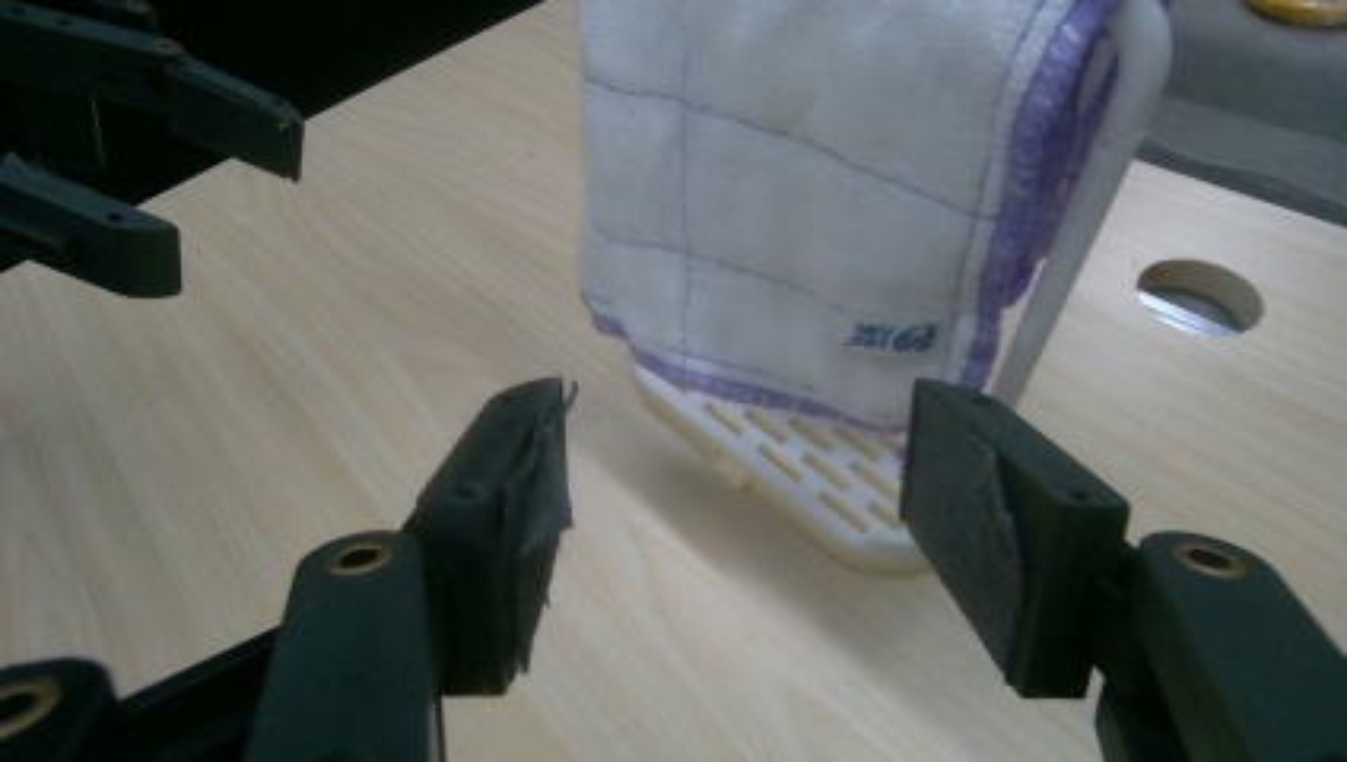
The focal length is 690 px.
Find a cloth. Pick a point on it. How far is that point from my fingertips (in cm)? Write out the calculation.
Where the fingertips would meet: at (726, 421), depth ≈ 11.2 cm
Cloth: at (840, 144), depth ≈ 15.9 cm
Forward = object depth − fingertip depth = 15.9 − 11.2 = 4.7 cm
Right of the fingertips ≈ 3.0 cm
Down from the fingertips ≈ -6.1 cm
Distance = √(forward² + right² + down²) = √(4.7² + 3.0² + (-6.1)²) = 8.3 cm
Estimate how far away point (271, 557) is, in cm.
28.2
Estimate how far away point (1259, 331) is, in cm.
29.8
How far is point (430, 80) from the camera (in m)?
0.523
